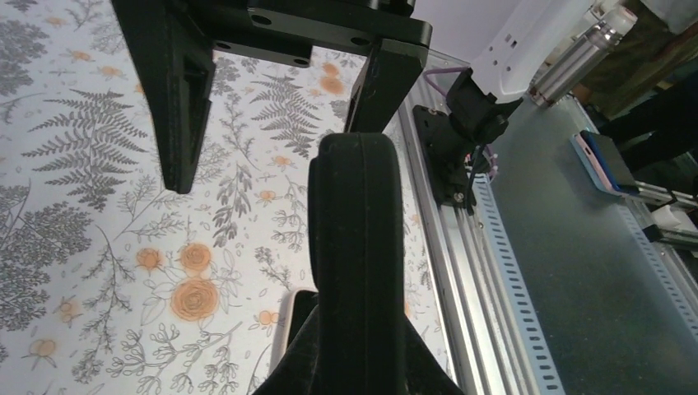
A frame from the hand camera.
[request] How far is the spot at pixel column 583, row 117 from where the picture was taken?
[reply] 0.911 m
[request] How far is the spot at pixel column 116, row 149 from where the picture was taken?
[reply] 0.366 m
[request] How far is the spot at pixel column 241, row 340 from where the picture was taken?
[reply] 0.315 m
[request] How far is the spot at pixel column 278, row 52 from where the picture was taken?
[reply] 0.175 m
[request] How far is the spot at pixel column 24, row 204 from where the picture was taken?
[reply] 0.305 m
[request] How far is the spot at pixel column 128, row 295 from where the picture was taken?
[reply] 0.299 m
